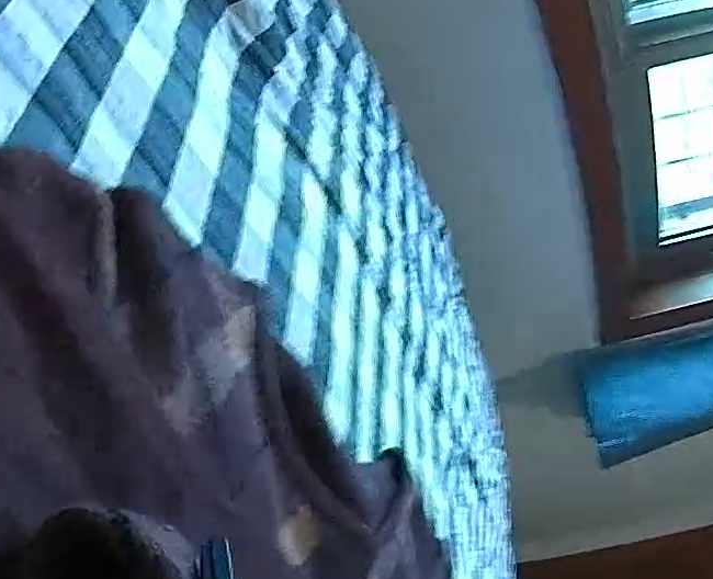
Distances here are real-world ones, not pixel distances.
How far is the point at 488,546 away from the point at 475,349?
9.81 inches

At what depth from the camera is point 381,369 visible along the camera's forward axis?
41.3 centimetres

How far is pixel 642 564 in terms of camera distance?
222.4cm

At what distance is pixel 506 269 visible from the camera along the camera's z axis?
1114mm

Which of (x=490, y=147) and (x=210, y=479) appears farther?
(x=490, y=147)

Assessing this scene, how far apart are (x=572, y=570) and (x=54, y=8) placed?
2571 mm

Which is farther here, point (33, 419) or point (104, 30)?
point (104, 30)

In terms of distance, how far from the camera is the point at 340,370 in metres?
0.342

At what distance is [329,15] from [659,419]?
3.461ft

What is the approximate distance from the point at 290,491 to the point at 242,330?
0.061 m

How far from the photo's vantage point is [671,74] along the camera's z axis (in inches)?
41.98

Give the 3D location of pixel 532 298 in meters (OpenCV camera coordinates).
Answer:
(0.318, 0.009, 1.185)

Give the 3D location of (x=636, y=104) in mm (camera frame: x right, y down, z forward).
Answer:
(450, -294, 966)

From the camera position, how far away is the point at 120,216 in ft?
0.564

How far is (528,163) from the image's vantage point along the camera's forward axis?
0.940m

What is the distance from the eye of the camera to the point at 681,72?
1063 millimetres

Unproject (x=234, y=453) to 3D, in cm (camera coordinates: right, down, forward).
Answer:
(-3.7, 5.1, 20.2)

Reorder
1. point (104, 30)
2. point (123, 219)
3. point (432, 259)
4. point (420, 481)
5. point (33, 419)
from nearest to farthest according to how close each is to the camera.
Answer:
point (33, 419) < point (123, 219) < point (104, 30) < point (420, 481) < point (432, 259)

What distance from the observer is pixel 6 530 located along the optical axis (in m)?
0.096

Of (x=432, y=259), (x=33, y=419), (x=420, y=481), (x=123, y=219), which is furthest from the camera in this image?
(x=432, y=259)

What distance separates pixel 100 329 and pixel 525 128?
843 millimetres

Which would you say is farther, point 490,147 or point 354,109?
point 490,147

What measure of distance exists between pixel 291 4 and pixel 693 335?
1162 mm
